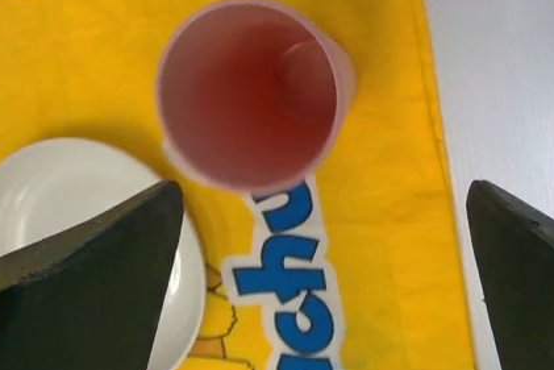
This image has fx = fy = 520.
I'm trying to figure out which is closer to the gripper's fingertips, the cup at 253,86 or the plate at 57,182. Which is it?
Answer: the cup
Going by the picture alone, is the plate at 57,182 up or down from the yellow placemat at 54,57? One word.
Answer: down
In image coordinates, is the cup at 253,86 located right or left of the yellow placemat at 54,57?
Answer: right
